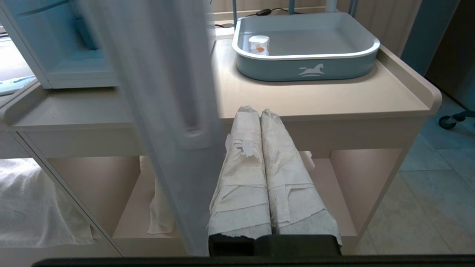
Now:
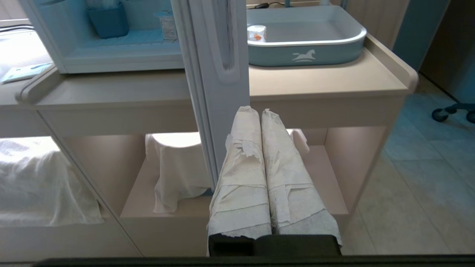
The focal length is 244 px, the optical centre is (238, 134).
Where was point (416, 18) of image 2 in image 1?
[422, 22]
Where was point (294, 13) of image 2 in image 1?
[299, 20]
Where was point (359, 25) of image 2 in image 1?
[372, 36]
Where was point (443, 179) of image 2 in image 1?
[453, 191]
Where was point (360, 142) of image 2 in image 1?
[371, 160]
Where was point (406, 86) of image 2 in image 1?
[427, 106]
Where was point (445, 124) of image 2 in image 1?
[453, 132]
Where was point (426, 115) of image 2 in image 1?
[433, 122]
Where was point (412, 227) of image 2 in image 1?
[422, 243]
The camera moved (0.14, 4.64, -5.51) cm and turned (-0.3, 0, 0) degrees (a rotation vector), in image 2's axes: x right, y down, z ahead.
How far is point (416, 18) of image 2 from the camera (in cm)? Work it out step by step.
Same point in image 1: (422, 22)
Lens distortion: small
With the camera's turn undone = (422, 22) rotated by (0.3, 0, 0) degrees = (422, 20)
Disparity in x = 422 − 416 = 6 px, too small to triangulate
Estimated depth ≈ 164.8 cm
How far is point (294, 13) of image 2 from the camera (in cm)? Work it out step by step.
Same point in image 1: (299, 20)
Lens distortion: small
With the camera's turn undone = (299, 20) rotated by (0.3, 0, 0) degrees = (299, 18)
Disparity in x = 299 − 294 = 5 px, too small to triangulate
Estimated depth ≈ 82.5 cm
